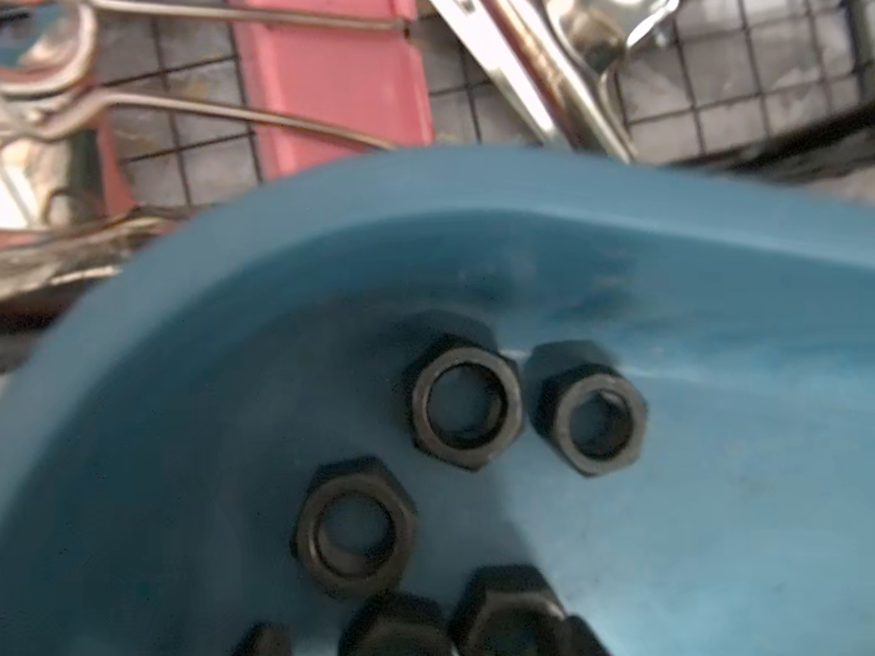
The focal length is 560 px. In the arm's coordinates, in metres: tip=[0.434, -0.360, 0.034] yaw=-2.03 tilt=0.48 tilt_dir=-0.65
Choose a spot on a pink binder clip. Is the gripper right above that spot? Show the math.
Pink binder clip: pixel (323, 58)
Spot straight below the gripper: (410, 602)
Error right in the picture ≈ -0.016 m
Error up in the picture ≈ 0.088 m
Picture right, in the arm's axes = (cos(yaw), sin(yaw)) = (cos(-2.03), sin(-2.03)) = (-0.443, -0.896)
Picture up, in the arm's axes = (-sin(yaw), cos(yaw)) = (0.896, -0.443)
Move = error right · picture right + error up · picture up = -0.016 · (-0.443, -0.896) + 0.088 · (0.896, -0.443) = (0.086, -0.025) m
New position = tip + move = (0.434, -0.360) + (0.086, -0.025) = (0.520, -0.385) m
Distance to move = √(0.086² + (-0.025)²) = 0.090 m
Lined up (within 0.02 m)? 0.090 ≥ 0.02, so no
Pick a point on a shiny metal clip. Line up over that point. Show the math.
Shiny metal clip: pixel (582, 6)
Spot straight below the gripper: (410, 602)
Error right in the picture ≈ 0.028 m
Error up in the picture ≈ 0.101 m
Picture right, in the arm's axes = (cos(yaw), sin(yaw)) = (cos(-2.03), sin(-2.03)) = (-0.443, -0.896)
Picture up, in the arm's axes = (-sin(yaw), cos(yaw)) = (0.896, -0.443)
Move = error right · picture right + error up · picture up = 0.028 · (-0.443, -0.896) + 0.101 · (0.896, -0.443) = (0.078, -0.070) m
New position = tip + move = (0.434, -0.360) + (0.078, -0.070) = (0.512, -0.430) m
Distance to move = √(0.078² + (-0.070)²) = 0.105 m
Lined up before moving (within 0.02 m)? 0.105 ≥ 0.02, so no
